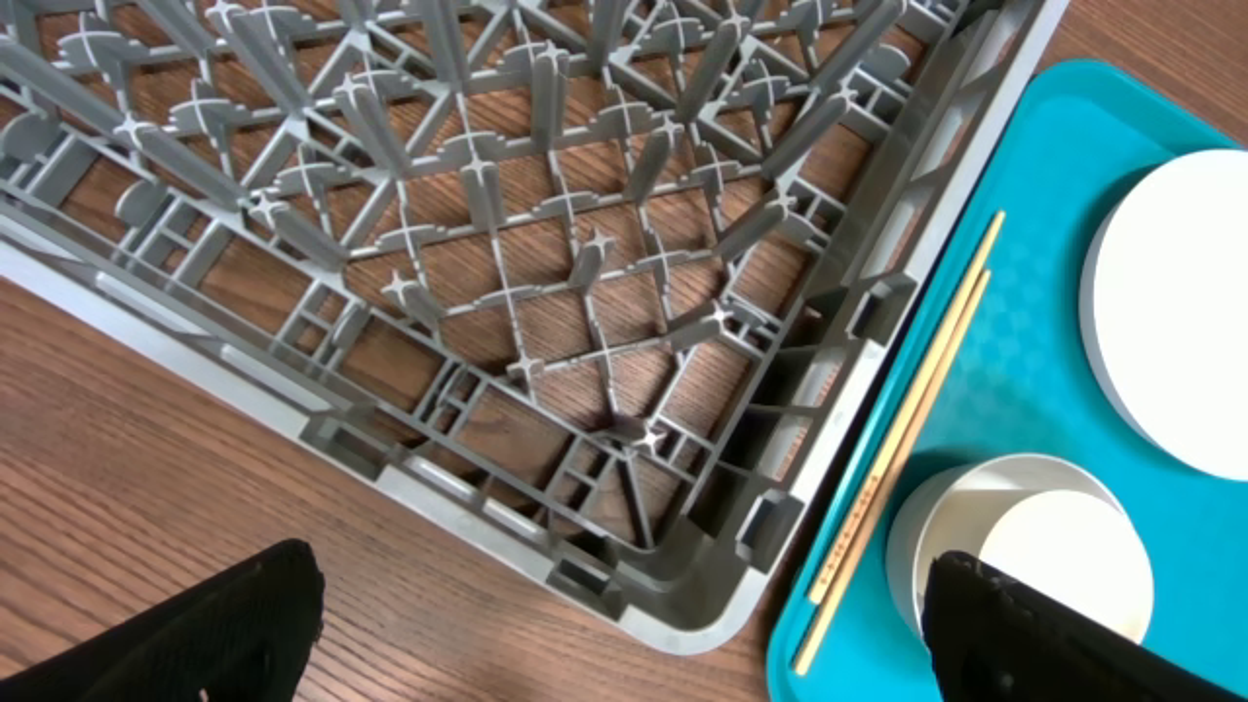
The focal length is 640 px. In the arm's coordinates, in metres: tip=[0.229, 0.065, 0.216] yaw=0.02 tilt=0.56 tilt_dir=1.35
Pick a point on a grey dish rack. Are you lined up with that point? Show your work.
Grey dish rack: pixel (669, 578)
Where the gripper would land: (555, 459)
Gap right in the image ≈ 0.047 m
Gap up in the image ≈ -0.046 m
Image right, in the arm's axes = (cos(yaw), sin(yaw)) = (cos(0.02), sin(0.02)) = (1.000, 0.020)
Image up, in the arm's axes = (-sin(yaw), cos(yaw)) = (-0.020, 1.000)
Move = gap right × image right + gap up × image up = 0.047 × (1.000, 0.020) + (-0.046) × (-0.020, 1.000) = (0.048, -0.045) m
Target = tip + move = (0.229, 0.065) + (0.048, -0.045) = (0.277, 0.020) m
Distance to move = √(0.048² + (-0.045)²) = 0.066 m
Lined up (within 0.02 m)? 0.066 ≥ 0.02, so no
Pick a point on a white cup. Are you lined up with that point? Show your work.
White cup: pixel (1020, 509)
Where the gripper would land: (555, 459)
Gap right in the image ≈ 0.183 m
Gap up in the image ≈ -0.014 m
Image right, in the arm's axes = (cos(yaw), sin(yaw)) = (cos(0.02), sin(0.02)) = (1.000, 0.020)
Image up, in the arm's axes = (-sin(yaw), cos(yaw)) = (-0.020, 1.000)
Move = gap right × image right + gap up × image up = 0.183 × (1.000, 0.020) + (-0.014) × (-0.020, 1.000) = (0.183, -0.010) m
Target = tip + move = (0.229, 0.065) + (0.183, -0.010) = (0.412, 0.055) m
Distance to move = √(0.183² + (-0.010)²) = 0.183 m
Lined up (within 0.02 m)? 0.183 ≥ 0.02, so no
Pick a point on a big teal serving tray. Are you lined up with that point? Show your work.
Big teal serving tray: pixel (1098, 129)
Where the gripper would land: (555, 459)
Gap right in the image ≈ 0.316 m
Gap up in the image ≈ 0.193 m
Image right, in the arm's axes = (cos(yaw), sin(yaw)) = (cos(0.02), sin(0.02)) = (1.000, 0.020)
Image up, in the arm's axes = (-sin(yaw), cos(yaw)) = (-0.020, 1.000)
Move = gap right × image right + gap up × image up = 0.316 × (1.000, 0.020) + 0.193 × (-0.020, 1.000) = (0.312, 0.199) m
Target = tip + move = (0.229, 0.065) + (0.312, 0.199) = (0.541, 0.264) m
Distance to move = √(0.312² + 0.199²) = 0.370 m
Lined up (within 0.02 m)? 0.370 ≥ 0.02, so no
